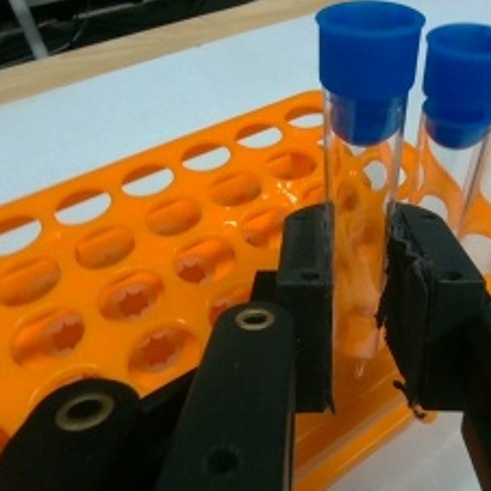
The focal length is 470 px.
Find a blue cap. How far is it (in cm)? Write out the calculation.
Pixel: (472, 51)
Edges: (461, 145), (475, 25)
Apparent size = √((475 - 461)² + (145 - 25)²) = 121 px
Actual size ≈ 2.2 cm
Distance = focal length · actual size / apparent size = 470 · 2.2 / 121 = 8.5 cm
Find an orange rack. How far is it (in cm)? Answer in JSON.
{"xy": [77, 285], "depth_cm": 13.3}
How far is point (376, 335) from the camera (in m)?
0.096
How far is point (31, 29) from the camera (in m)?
1.378
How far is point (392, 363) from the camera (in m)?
0.100
